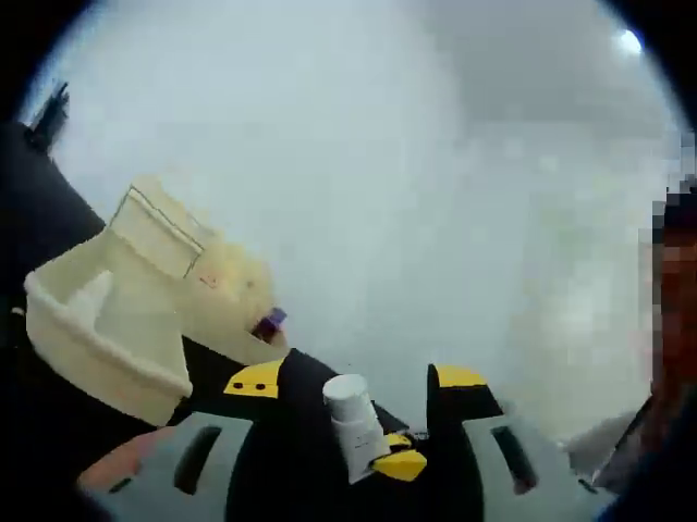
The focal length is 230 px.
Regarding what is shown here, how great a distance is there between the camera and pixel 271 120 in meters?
0.458

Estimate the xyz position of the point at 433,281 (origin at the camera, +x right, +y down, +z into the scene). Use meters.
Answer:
(0.266, 0.065, 0.726)

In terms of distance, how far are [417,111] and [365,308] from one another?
0.817 meters

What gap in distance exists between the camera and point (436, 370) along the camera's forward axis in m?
0.089

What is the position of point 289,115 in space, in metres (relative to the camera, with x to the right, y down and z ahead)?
(-0.162, -0.368, 0.484)

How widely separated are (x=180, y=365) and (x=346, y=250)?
0.628 m

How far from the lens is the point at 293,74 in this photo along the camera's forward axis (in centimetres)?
44.8

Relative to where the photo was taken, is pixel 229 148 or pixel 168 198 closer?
pixel 168 198

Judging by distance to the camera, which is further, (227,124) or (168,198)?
(227,124)

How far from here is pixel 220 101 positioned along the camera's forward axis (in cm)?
36.0

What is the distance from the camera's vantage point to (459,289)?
66.7 cm

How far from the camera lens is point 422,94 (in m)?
0.756

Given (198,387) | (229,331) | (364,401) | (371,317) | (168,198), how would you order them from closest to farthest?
(364,401) < (198,387) < (168,198) < (229,331) < (371,317)

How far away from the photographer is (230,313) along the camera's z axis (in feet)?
1.152

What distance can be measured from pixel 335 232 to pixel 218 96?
502 mm

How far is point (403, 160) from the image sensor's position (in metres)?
0.796

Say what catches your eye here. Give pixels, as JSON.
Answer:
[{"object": "black table", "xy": [44, 216]}]

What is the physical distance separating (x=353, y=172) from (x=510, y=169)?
0.629m
